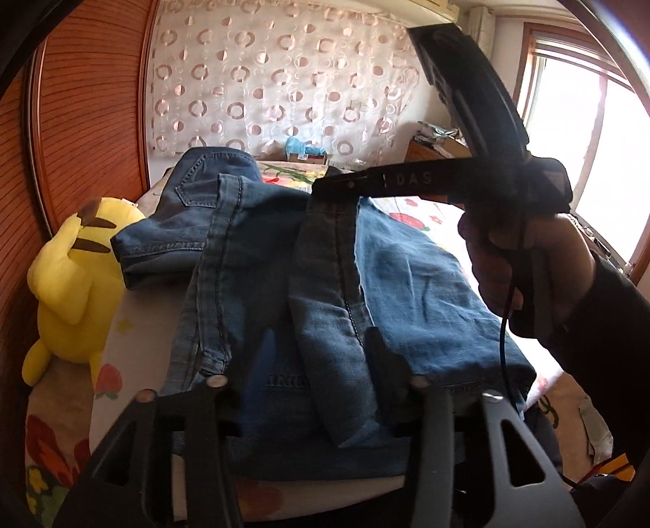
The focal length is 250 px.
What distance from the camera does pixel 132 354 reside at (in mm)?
157

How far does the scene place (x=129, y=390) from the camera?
13.5 cm

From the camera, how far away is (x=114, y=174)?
2.084ft

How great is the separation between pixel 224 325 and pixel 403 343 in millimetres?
135

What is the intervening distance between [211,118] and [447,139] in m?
1.839

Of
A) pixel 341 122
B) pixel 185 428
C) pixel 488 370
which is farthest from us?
pixel 341 122

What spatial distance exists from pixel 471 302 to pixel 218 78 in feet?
6.524

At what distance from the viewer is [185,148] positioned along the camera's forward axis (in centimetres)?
157.7

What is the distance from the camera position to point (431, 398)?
0.066 metres

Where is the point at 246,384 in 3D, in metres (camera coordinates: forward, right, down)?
(0.077, -0.025, 0.038)

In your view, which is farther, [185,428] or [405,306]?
[405,306]

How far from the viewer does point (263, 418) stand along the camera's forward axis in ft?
0.415

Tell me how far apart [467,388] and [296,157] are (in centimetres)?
186.9

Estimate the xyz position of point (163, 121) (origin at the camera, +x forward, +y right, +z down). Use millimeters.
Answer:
(1370, -1175, -1142)

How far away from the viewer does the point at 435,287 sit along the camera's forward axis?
0.240 metres

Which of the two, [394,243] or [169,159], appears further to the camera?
[169,159]

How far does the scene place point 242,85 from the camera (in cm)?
138.8
